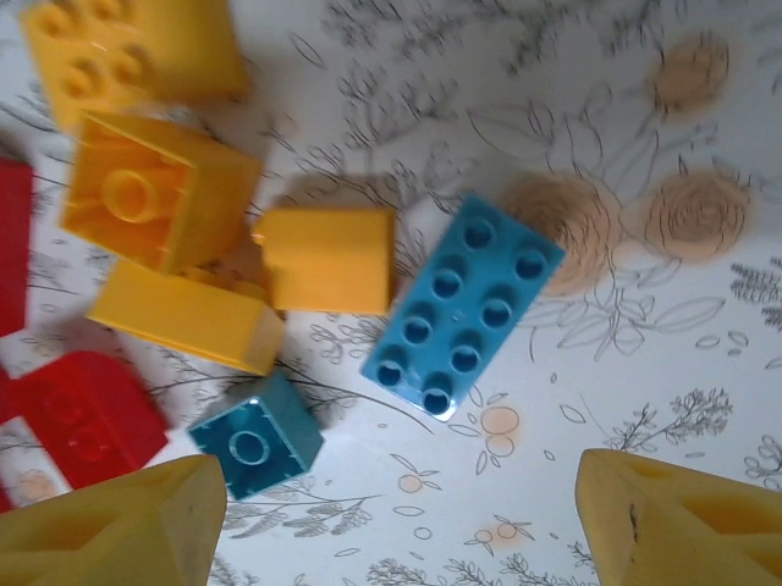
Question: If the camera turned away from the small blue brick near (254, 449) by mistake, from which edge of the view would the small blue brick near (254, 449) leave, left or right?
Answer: left

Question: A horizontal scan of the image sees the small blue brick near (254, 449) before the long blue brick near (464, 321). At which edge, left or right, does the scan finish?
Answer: right

